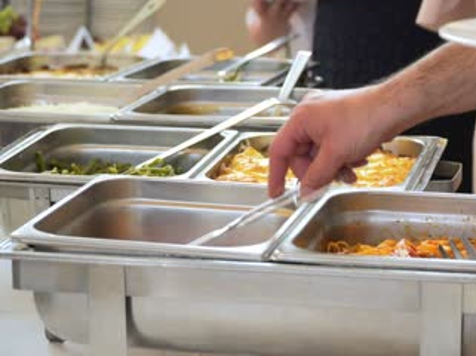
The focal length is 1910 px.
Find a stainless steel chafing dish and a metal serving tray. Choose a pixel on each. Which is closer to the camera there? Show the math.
Stainless steel chafing dish: at (398, 147), depth ≈ 230.1 cm
Metal serving tray: at (154, 218), depth ≈ 192.3 cm
Comparison: 192.3 < 230.1
Closer: metal serving tray
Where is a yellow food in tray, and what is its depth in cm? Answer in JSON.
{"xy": [432, 248], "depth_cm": 182.1}
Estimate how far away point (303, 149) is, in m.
1.94
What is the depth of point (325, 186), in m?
1.92
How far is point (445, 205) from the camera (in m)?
1.87
